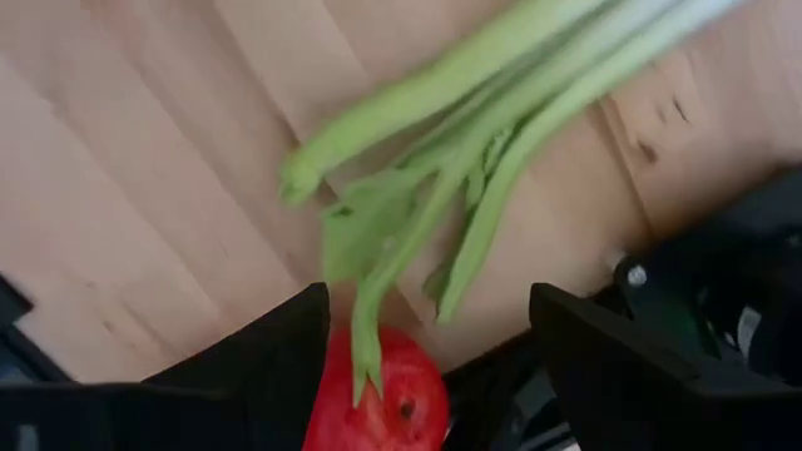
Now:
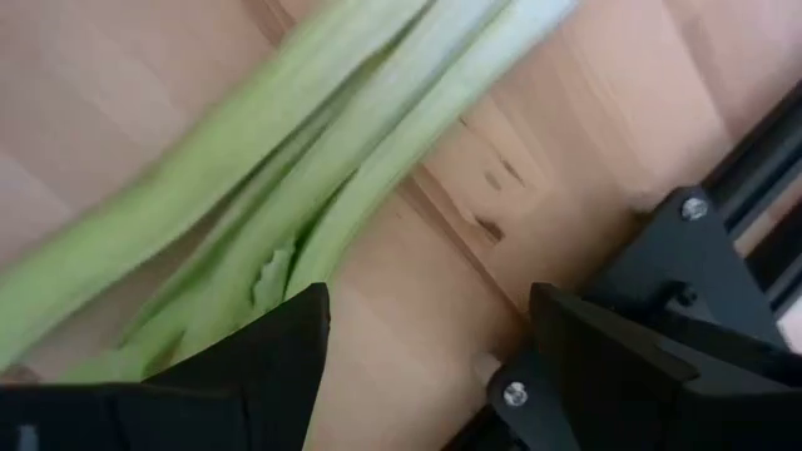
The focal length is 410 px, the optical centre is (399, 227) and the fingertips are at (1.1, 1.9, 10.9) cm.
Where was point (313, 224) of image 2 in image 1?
[528, 119]
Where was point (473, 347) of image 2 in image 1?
[607, 241]
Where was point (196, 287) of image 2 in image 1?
[446, 143]
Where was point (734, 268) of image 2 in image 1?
out of view
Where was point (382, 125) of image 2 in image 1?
[599, 54]
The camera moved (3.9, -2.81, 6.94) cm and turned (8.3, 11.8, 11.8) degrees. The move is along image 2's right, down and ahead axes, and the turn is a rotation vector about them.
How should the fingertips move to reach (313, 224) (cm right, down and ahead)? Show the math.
Match in image 1: (528, 119)
Lens distortion: small
Corrected for the turn = (528, 119) rotated by (-8.3, -11.8, -11.8) degrees = (421, 169)
Disparity in x = 421 − 313 = 108 px
Pixels from centre = 421 − 399 = 22 px
Depth = (focal length × move right − pixels from centre × move ahead) ÷ disparity = (410 × 3.9 − 22 × 6.94) ÷ 108 = (1599 − 152.68) ÷ 108 = 1446.32 ÷ 108 = 13.4 cm
Right of the camera = (x − centre x) × depth ÷ focal length = (313 − 399) × 13.4 ÷ 410 = -2.8 cm
Down from the camera = (y − centre y) × depth ÷ focal length = (224 − 227) × 13.4 ÷ 410 = -0.1 cm
Offset = (right, down, depth) − fingertips = (-2.8, -0.1, 13.4) − (1.1, 1.9, 10.9) = (-3.9, -2.0, 2.5) cm
Between the fingers? no
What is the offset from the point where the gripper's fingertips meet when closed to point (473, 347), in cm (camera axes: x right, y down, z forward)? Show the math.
Match in image 1: (607, 241)
Lens distortion: small
Corrected for the turn = (607, 241) rotated by (-8.3, -11.8, -11.8) degrees = (516, 266)
Disparity in y = 266 − 347 = -81 px
Pixels from centre = 266 − 227 = 39 px
Depth = (focal length × move down − pixels from centre × move ahead) ÷ disparity = (410 × (-2.81) − 39 × 6.94) ÷ (-81) = (-1152.1 − 270.66) ÷ (-81) = -1422.76 ÷ (-81) = 17.6 cm
Right of the camera = (x − centre x) × depth ÷ focal length = (473 − 399) × 17.6 ÷ 410 = 3.2 cm
Down from the camera = (y − centre y) × depth ÷ focal length = (347 − 227) × 17.6 ÷ 410 = 5.2 cm
Offset = (right, down, depth) − fingertips = (3.2, 5.2, 17.6) − (1.1, 1.9, 10.9) = (2.1, 3.3, 6.7) cm
Between the fingers? no
